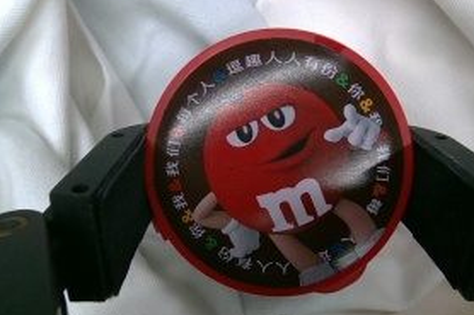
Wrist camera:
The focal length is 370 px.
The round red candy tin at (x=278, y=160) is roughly 6 centimeters across.
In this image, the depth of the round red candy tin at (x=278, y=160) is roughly 9 centimeters.
